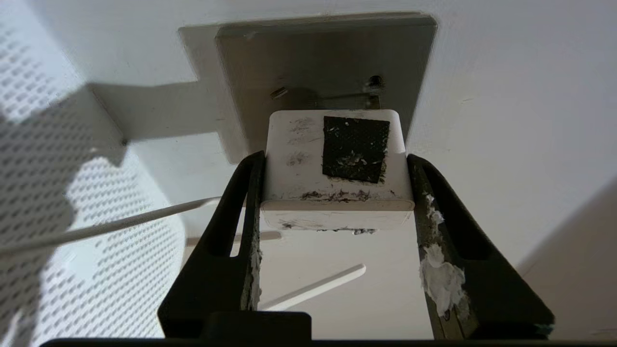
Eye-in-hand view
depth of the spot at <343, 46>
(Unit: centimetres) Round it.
14 centimetres

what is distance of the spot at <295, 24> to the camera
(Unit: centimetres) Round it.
14 centimetres

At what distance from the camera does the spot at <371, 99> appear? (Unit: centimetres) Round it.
16 centimetres

